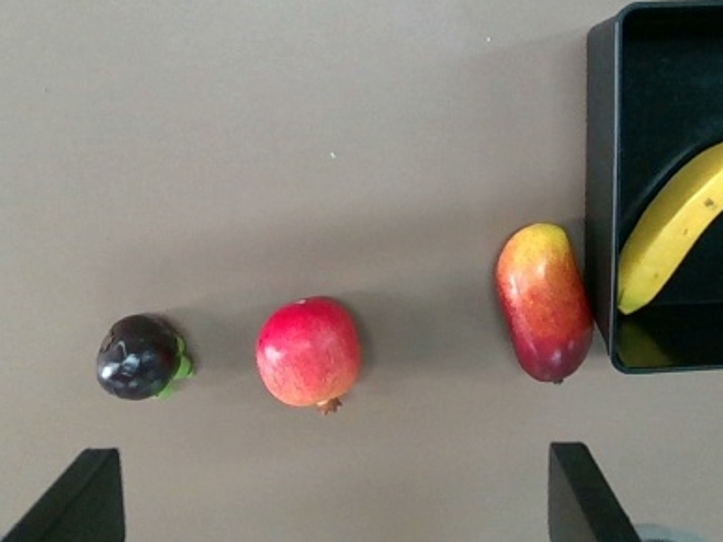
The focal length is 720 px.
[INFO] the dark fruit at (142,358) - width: 6 cm
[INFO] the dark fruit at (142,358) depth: 53 cm
